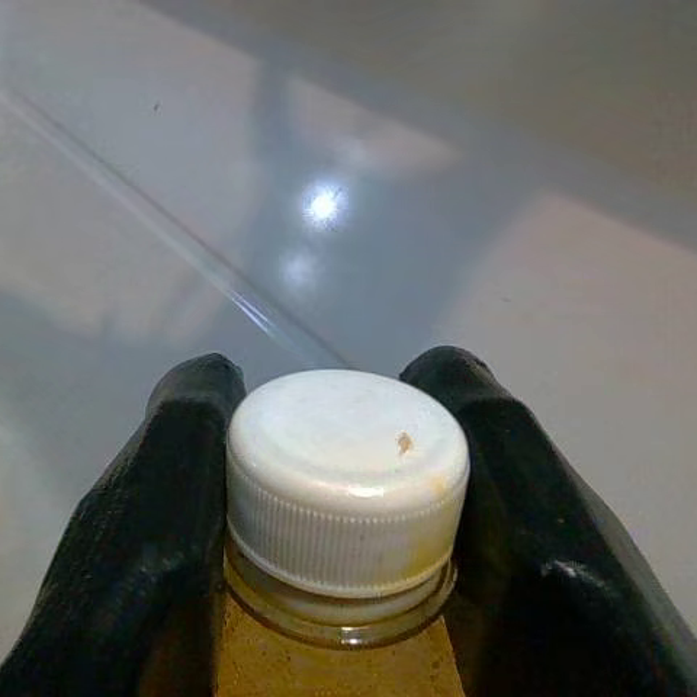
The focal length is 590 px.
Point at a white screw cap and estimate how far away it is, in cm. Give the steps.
Location: (347, 463)
Edge pixels: (228, 484), (465, 484)
Span in pixels = 465 - 228 = 237 px
Actual span ~ 2.6 cm
Depth = focal length * actual span / span in pixels = 590 * 2.6 / 237 = 6.5 cm
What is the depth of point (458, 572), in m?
0.067
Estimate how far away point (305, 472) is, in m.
0.062
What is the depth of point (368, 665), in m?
0.067
